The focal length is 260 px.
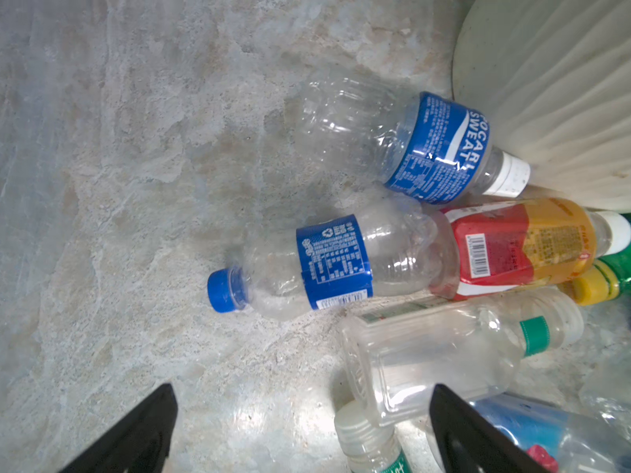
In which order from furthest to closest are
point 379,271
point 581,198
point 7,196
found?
point 7,196, point 581,198, point 379,271

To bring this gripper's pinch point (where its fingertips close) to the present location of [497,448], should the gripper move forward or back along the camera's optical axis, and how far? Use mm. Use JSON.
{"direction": "back", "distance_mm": 26}

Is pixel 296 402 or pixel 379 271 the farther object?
pixel 296 402

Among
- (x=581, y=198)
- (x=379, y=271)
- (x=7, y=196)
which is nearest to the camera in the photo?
(x=379, y=271)

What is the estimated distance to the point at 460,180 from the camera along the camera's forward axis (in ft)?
0.581

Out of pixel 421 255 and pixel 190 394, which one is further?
pixel 190 394

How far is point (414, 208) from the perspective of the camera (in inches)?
6.86

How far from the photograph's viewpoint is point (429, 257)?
17.0 centimetres

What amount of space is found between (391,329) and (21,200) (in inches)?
12.47

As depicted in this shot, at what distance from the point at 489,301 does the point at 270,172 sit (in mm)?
185

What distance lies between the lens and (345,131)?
175 millimetres

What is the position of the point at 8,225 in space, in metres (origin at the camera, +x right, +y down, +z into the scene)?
(-0.262, -0.009, 0.214)

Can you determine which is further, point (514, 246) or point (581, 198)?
point (581, 198)

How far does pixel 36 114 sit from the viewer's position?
0.222 m

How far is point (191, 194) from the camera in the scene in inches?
8.77

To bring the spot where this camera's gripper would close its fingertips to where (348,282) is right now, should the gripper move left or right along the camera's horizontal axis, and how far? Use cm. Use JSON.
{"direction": "right", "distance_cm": 2.5}

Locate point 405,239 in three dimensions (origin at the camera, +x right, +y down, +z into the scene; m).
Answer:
(0.055, 0.002, 0.166)

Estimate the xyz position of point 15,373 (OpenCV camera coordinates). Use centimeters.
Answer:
(-24.9, 10.6, 20.5)

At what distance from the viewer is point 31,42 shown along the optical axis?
227 mm

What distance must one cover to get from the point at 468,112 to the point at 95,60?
0.304 metres

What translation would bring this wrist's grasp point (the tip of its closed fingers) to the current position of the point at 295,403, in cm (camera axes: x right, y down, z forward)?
(-1.2, 7.4, 12.0)

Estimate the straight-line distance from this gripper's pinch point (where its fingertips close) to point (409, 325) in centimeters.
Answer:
10.7

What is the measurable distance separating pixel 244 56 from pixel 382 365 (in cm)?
25.4

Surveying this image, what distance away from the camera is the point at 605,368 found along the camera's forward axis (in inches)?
8.77

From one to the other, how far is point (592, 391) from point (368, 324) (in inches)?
7.61

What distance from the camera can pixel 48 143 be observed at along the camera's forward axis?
0.221m

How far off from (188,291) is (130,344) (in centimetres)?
6.2
